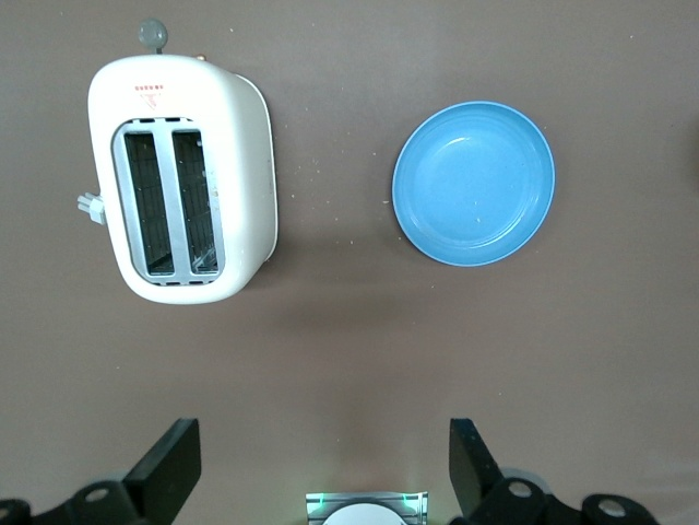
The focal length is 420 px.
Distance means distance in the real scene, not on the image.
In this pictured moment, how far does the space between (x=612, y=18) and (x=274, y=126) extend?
16.16 inches

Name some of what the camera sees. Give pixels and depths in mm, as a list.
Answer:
- blue plate [475,184]: 531 mm
- white two-slot toaster [186,182]: 388 mm

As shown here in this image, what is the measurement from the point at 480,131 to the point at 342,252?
227 mm

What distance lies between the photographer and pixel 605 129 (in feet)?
1.697

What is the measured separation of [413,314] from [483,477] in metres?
0.475

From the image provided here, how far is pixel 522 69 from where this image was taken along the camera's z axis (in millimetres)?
497

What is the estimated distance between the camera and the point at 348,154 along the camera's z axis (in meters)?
0.523

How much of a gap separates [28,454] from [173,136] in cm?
59.7

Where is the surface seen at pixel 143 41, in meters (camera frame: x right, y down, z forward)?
(-0.175, -0.188, 0.350)

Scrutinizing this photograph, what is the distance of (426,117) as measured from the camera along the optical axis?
1.680 ft

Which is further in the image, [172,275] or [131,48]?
[131,48]

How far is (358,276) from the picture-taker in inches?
22.44

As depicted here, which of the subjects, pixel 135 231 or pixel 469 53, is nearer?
pixel 135 231

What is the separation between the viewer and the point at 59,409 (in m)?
0.624

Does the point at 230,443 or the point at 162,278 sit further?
the point at 230,443

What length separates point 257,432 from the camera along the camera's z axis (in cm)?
64.1

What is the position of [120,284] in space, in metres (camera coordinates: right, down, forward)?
(-0.314, 0.024, 0.568)

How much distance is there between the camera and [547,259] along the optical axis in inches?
22.26
